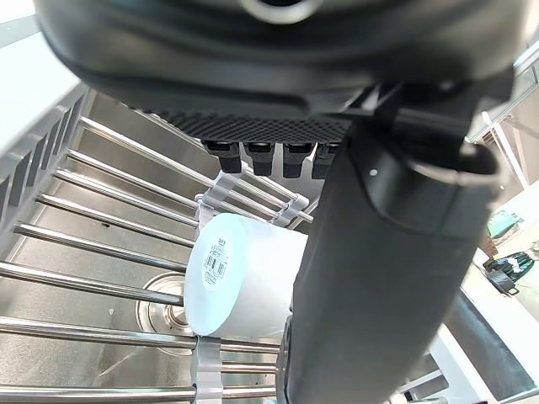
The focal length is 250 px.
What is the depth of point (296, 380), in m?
0.067
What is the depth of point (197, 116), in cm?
6.7
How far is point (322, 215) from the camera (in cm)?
5.7
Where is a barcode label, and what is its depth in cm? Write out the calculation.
Location: (216, 261)
Opposite edges: (206, 288), (225, 238)
Apparent size = sqrt((225 - 206)**2 + (288 - 238)**2) = 53 px
Physical size ~ 3.2 cm
Distance from the camera = focal length * physical size / apparent size = 250 * 3.2 / 53 = 15.1 cm
